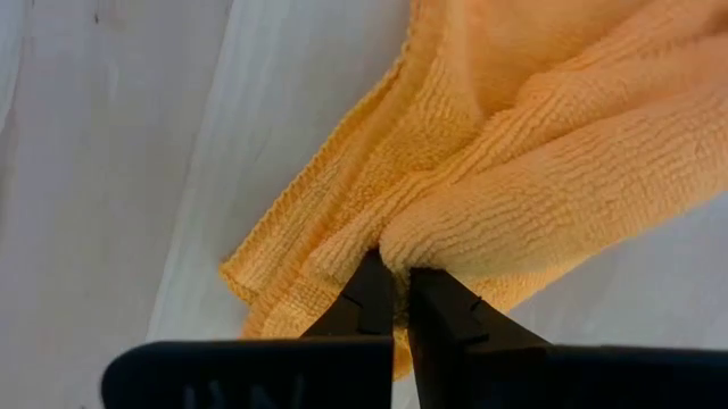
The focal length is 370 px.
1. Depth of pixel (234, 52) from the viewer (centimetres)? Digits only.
11.2
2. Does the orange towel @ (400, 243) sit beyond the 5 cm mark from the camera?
yes
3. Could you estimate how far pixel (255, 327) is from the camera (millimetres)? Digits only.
130
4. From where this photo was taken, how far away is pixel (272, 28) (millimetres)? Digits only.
111
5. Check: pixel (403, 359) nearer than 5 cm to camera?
no
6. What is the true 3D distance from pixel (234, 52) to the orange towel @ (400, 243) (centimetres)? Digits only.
7.7
